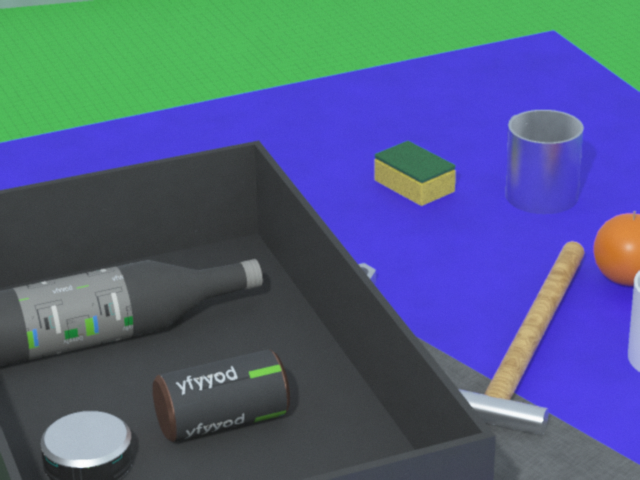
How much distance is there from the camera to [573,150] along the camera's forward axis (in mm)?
2039

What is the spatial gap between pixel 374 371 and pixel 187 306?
0.227m

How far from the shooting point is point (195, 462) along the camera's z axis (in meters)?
1.664

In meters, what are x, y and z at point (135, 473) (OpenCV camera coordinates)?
(-0.175, 0.221, 1.651)

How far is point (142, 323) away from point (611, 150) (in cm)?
70.6

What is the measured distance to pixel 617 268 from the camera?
1895 millimetres

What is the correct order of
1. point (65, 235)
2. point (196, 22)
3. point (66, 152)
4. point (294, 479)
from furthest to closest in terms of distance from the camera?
1. point (196, 22)
2. point (66, 152)
3. point (65, 235)
4. point (294, 479)

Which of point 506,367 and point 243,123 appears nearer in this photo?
point 506,367

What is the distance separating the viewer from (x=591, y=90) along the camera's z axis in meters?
2.356

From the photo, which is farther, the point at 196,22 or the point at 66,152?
the point at 196,22

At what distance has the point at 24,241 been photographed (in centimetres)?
192.2

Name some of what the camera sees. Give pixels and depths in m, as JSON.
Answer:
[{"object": "sponge", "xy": [414, 172], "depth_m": 2.085}, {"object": "bottle", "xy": [108, 305], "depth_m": 1.796}]

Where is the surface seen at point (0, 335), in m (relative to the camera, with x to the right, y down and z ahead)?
(-0.323, 0.096, 1.762)

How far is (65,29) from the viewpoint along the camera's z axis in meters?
4.517

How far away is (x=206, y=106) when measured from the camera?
2.331m

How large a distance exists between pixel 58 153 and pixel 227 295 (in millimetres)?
417

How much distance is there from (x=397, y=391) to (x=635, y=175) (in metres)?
0.601

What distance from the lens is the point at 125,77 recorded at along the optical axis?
4262 millimetres
